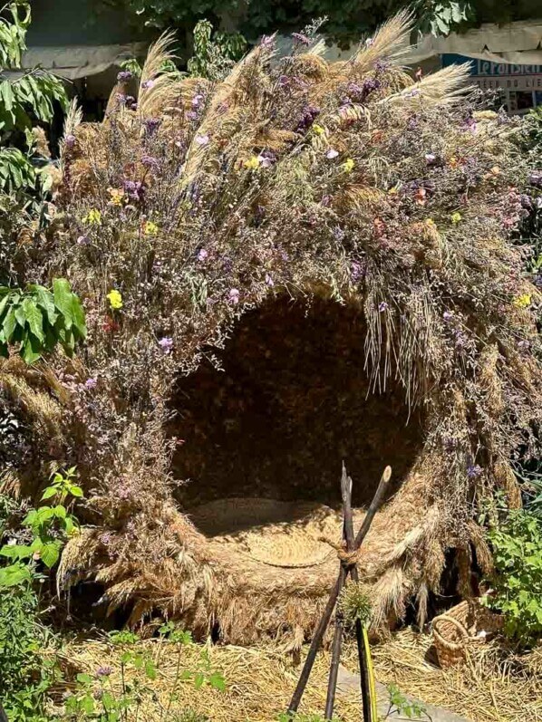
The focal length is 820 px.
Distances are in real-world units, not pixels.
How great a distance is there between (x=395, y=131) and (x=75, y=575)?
212cm

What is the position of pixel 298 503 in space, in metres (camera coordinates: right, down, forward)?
(0.14, 0.74, 4.25)

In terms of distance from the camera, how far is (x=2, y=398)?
2.90 m

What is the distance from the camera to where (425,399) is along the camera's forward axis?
332cm

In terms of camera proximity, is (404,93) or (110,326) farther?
(404,93)

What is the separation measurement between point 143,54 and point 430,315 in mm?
3172

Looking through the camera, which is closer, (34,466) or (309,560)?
(34,466)

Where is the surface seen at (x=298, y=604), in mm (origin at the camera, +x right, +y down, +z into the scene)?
(107, 943, 3158)

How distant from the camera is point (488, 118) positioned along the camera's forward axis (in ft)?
12.2

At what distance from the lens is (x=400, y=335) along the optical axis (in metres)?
3.26

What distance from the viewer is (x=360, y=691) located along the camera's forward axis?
296 centimetres

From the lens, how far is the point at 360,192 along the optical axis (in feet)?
10.4

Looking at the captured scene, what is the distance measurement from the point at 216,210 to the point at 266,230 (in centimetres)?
20

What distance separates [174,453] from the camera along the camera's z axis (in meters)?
4.07

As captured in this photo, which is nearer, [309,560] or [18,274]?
[18,274]

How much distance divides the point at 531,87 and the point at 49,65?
10.3 ft

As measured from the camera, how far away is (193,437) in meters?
4.20

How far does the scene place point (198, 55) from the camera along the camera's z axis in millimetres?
4578

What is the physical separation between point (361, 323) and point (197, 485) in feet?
3.80

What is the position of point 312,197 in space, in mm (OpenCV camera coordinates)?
(156, -621, 3092)

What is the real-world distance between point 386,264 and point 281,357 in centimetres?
130
